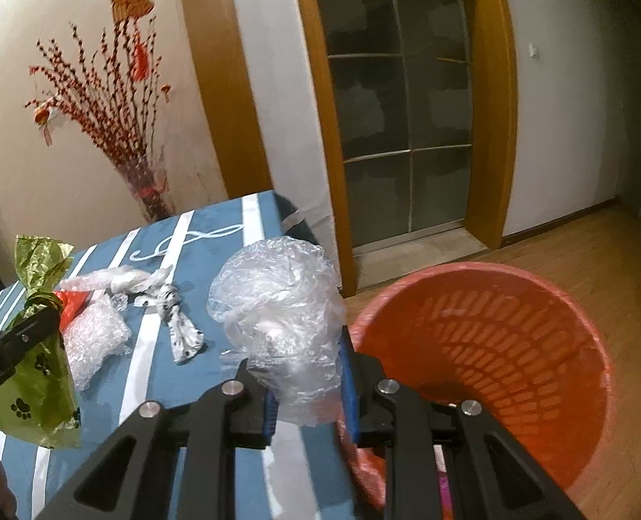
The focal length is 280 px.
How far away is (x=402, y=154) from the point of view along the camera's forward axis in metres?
1.297

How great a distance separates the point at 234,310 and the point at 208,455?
67mm

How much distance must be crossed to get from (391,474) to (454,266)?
0.892 feet

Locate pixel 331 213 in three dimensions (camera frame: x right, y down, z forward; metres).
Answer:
(0.041, -0.182, 1.057)

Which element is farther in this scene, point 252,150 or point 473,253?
point 473,253

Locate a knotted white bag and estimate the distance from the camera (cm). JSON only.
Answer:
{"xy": [177, 317], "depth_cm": 24.1}

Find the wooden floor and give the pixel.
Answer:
(604, 254)

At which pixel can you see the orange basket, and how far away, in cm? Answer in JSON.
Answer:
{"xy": [514, 335], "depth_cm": 27.7}

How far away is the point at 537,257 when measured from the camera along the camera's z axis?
1.320 meters

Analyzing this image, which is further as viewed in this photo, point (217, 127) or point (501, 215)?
point (501, 215)

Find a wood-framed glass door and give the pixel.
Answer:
[402, 133]

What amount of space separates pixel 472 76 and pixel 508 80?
26.4 cm

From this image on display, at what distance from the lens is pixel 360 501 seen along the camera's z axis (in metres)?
0.119

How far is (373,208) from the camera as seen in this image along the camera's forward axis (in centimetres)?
143.1

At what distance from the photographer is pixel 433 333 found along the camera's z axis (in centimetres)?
32.3

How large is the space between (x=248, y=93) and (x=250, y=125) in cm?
11.0

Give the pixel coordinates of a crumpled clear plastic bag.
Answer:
(276, 290)

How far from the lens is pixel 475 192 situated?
1438 mm

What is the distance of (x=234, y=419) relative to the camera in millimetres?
67

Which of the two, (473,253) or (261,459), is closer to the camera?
(261,459)

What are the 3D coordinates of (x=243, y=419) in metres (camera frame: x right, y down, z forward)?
(-0.022, 0.046, 0.067)

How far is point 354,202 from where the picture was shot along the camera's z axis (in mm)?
1385
